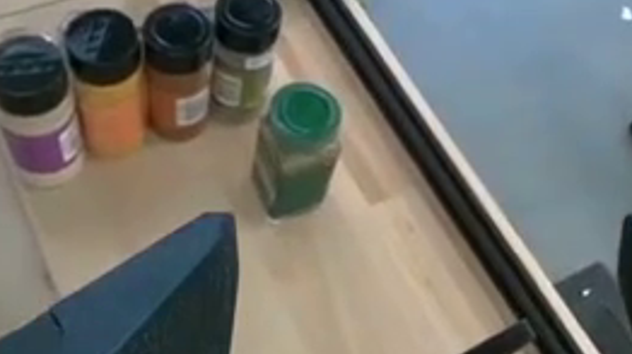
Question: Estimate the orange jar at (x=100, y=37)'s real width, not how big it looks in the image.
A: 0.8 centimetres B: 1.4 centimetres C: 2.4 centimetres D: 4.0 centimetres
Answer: D: 4.0 centimetres

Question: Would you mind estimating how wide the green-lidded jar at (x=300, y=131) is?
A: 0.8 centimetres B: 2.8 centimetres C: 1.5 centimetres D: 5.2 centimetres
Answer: D: 5.2 centimetres

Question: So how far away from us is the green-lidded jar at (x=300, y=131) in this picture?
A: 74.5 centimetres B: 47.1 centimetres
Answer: B: 47.1 centimetres

